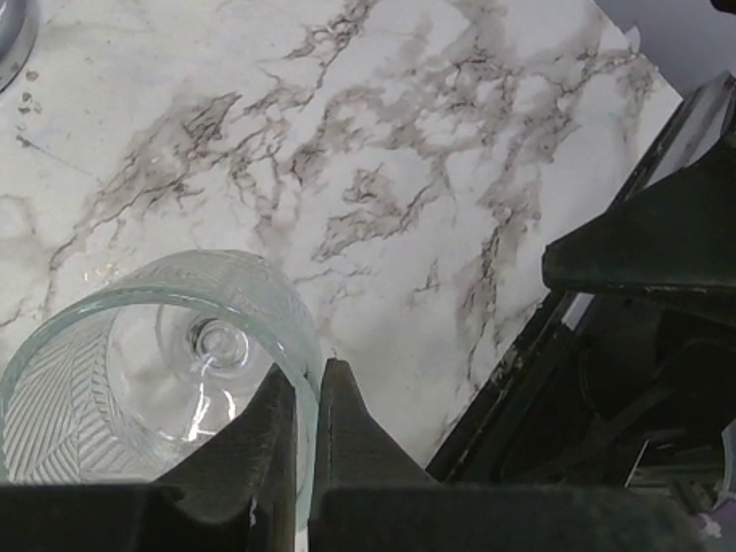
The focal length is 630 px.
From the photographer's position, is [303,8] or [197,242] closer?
[197,242]

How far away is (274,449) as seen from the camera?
0.09 metres

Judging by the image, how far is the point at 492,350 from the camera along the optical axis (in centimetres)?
36.0

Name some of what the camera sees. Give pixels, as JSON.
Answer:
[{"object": "clear ribbed wine glass", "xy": [129, 385]}]

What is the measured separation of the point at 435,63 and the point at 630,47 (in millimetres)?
189

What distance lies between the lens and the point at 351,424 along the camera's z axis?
10.2 cm

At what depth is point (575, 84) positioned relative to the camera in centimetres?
46.1

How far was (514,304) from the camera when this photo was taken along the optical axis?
376mm

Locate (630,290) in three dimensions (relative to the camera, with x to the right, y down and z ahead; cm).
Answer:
(6.9, 0.4, 16.9)

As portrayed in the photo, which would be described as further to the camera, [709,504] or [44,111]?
[709,504]

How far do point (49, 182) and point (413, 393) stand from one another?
20.5cm

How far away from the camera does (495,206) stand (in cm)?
39.3

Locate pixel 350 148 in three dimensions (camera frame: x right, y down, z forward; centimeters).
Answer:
(-1.0, -7.2, 36.2)

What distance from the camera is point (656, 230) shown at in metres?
0.18

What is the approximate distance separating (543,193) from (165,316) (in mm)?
302

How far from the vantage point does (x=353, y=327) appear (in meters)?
0.33

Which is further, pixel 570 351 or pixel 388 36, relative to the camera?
pixel 388 36
